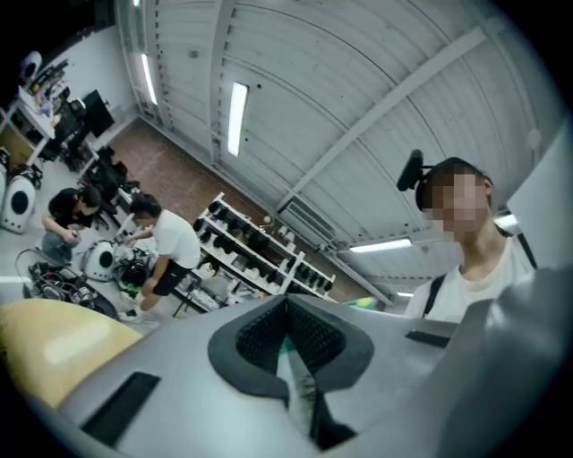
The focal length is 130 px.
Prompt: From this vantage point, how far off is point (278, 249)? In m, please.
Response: 2.806m

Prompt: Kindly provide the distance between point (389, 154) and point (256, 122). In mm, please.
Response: 1942mm

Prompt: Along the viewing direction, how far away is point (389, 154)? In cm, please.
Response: 124.6cm

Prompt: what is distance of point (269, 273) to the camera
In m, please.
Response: 2.481m

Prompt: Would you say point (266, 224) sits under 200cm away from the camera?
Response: no

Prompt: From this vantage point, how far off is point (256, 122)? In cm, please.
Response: 179.8cm

